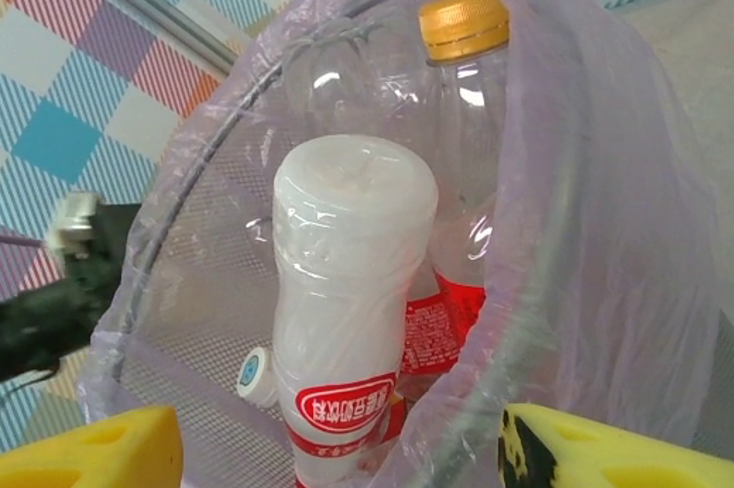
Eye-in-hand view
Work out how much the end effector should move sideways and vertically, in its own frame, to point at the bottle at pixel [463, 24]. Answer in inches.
right: 1.6 and up: 2.1
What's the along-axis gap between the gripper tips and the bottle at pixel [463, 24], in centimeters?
11.3
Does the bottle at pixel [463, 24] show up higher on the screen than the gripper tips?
yes
